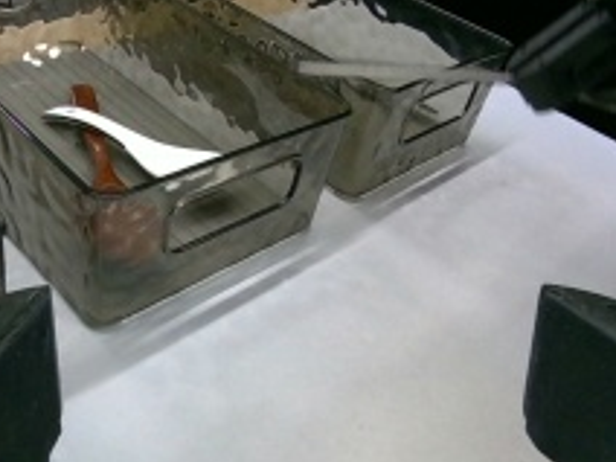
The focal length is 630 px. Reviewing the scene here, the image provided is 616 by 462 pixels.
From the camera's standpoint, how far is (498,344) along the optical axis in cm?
33.4

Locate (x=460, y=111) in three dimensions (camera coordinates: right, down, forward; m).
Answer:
(0.103, -0.081, 0.453)

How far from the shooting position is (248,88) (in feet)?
1.22

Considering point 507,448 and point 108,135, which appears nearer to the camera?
point 507,448

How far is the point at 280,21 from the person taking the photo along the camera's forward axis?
0.58m

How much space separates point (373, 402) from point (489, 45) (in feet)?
0.95

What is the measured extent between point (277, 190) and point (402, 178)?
0.10 metres

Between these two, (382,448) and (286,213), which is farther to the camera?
(286,213)

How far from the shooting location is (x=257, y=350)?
0.29m

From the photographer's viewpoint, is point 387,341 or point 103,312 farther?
point 387,341

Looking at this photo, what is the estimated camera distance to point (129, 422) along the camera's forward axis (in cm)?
24.3

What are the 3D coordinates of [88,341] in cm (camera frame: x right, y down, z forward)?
(-9.7, 4.9, 26.8)

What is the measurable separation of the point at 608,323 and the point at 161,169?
11.87 inches

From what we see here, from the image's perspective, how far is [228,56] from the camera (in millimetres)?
377

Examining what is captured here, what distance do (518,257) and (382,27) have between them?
0.22 m

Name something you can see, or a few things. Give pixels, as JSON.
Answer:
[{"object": "utensil", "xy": [399, 68]}]

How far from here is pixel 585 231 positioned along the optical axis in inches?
17.34

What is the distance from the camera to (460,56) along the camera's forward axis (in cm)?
48.0
